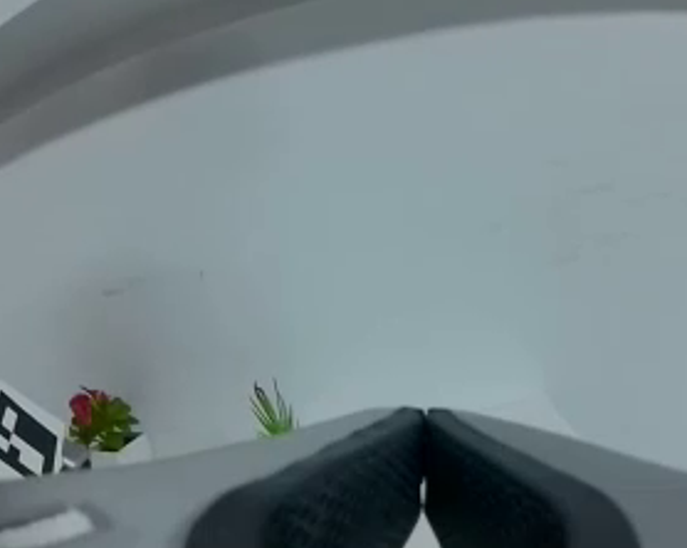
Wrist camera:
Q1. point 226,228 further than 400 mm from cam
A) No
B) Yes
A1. B

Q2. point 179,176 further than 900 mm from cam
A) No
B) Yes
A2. A

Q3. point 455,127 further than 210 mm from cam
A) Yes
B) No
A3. A

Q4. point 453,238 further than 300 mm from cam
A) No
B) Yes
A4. B

